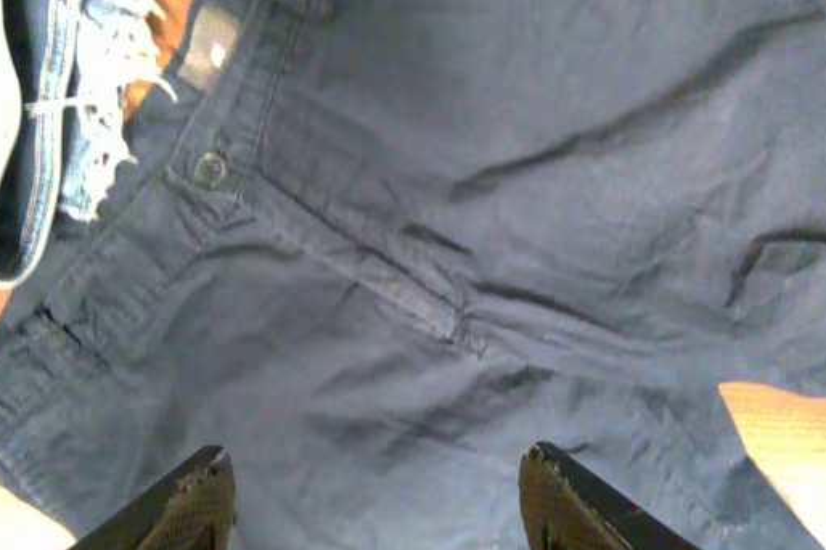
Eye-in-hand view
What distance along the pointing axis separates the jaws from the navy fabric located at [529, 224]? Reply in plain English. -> Projected onto the approach axis, the distance from the fingertips to the navy fabric located at [529, 224] comes to 22 cm.
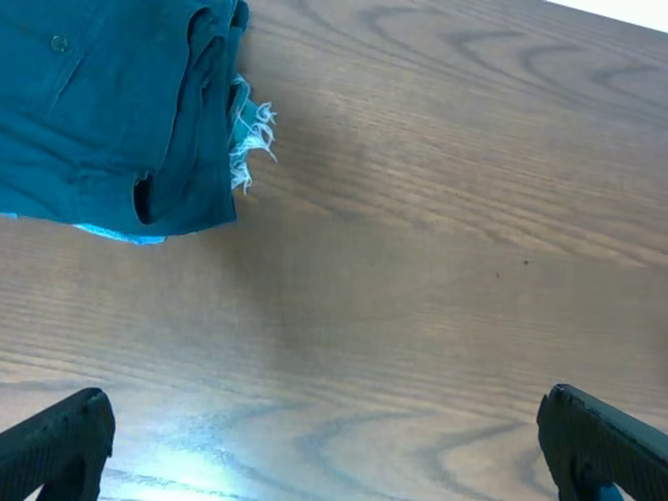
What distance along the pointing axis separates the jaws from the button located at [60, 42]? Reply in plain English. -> Projected onto the approach axis, the distance from the fingertips to the button located at [60, 42] comes to 34 cm.
